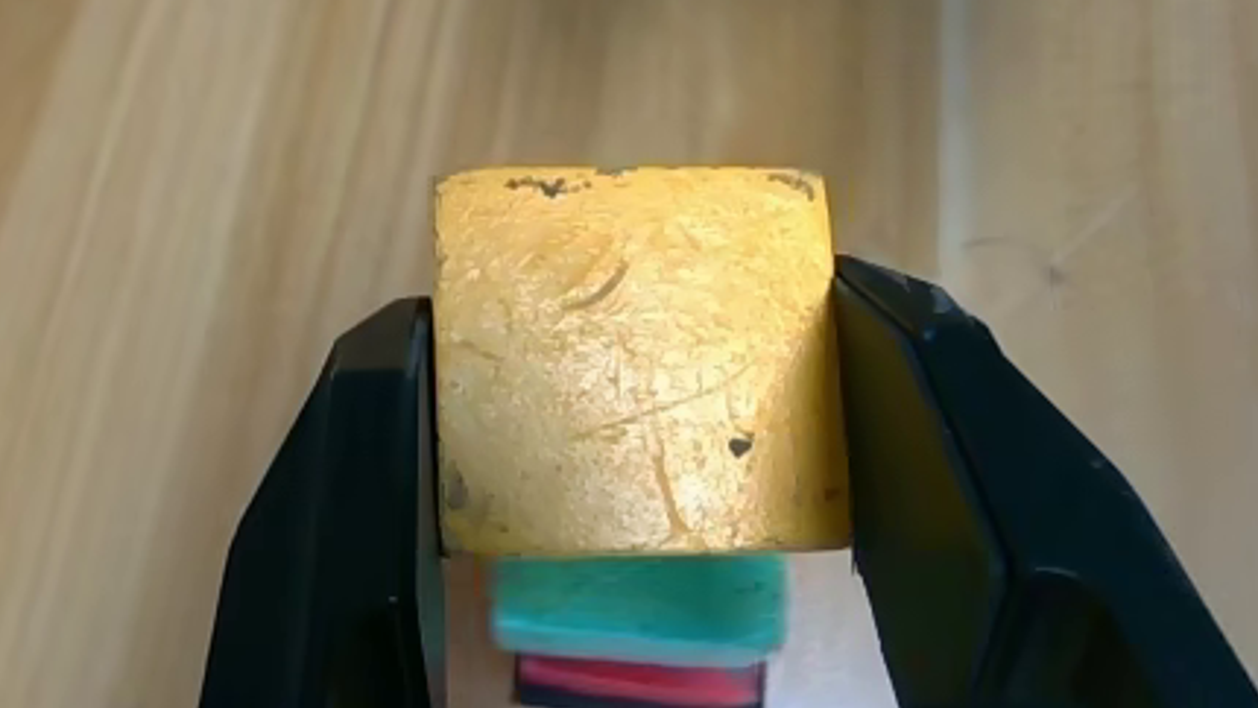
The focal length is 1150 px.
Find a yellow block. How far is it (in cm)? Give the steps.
Pixel: (633, 320)
Edge pixels: (438, 365), (836, 353)
Span in pixels = sqrt((836 - 438)**2 + (365 - 353)**2) = 398 px
Actual span ~ 3.8 cm
Depth = focal length * actual span / span in pixels = 1150 * 3.8 / 398 = 11.0 cm
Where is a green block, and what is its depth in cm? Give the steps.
Pixel: (712, 612)
Edge pixels: (492, 609), (785, 609)
Span in pixels = 785 - 492 = 293 px
Actual span ~ 4.0 cm
Depth = focal length * actual span / span in pixels = 1150 * 4.0 / 293 = 15.7 cm
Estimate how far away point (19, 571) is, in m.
0.244
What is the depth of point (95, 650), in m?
0.236
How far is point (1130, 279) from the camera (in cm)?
25.6
